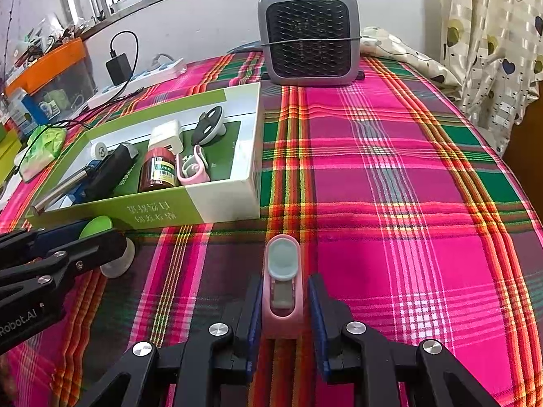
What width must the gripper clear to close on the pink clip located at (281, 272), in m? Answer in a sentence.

From the image, the width of the pink clip located at (281, 272) is estimated at 0.017 metres.

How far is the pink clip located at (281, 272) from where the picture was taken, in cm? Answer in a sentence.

The distance between the lens and the pink clip located at (281, 272) is 11.1 centimetres.

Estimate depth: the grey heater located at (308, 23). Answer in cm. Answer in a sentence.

Measured from the camera, the grey heater located at (308, 23) is 21.6 centimetres away.

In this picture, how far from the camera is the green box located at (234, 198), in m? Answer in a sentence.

The estimated depth of the green box located at (234, 198) from the camera is 0.143 metres.

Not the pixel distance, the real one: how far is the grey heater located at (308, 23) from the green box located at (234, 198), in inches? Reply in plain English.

Straight-line distance, the grey heater located at (308, 23) to the green box located at (234, 198): 8.8 inches.

